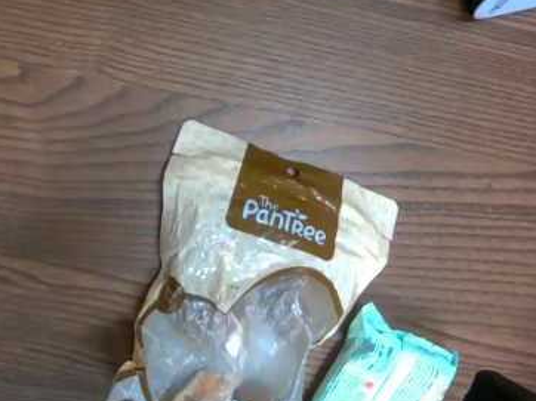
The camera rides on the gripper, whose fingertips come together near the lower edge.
The teal packet seen at (x=379, y=395) appears at a camera distance of 30 centimeters.
Straight-line range from the fingertips to the tan Pantree snack bag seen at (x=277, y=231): 20 centimeters.
Relative to the gripper, the teal packet seen at (x=379, y=395) is on the right.
